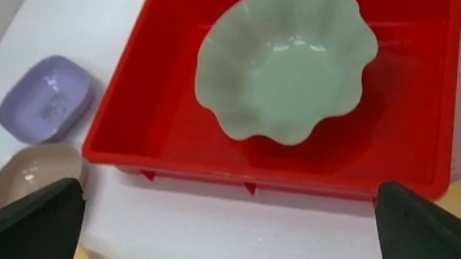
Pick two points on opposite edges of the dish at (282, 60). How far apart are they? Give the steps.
True span ~ 21.7 cm
Edges: (210, 109), (360, 14)
Apparent span = sqrt((360 - 210)**2 + (109 - 14)**2) = 178 px
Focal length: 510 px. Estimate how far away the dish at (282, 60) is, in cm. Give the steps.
Distance = focal length * true span / apparent span = 510 * 21.7 / 178 = 62.2 cm
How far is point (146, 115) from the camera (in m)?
0.729
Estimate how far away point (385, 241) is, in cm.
13.7
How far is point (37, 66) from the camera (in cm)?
82.7
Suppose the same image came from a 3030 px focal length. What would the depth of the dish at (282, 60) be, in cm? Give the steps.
Distance = focal length * true span / apparent span = 3030 * 21.7 / 178 = 369.4 cm
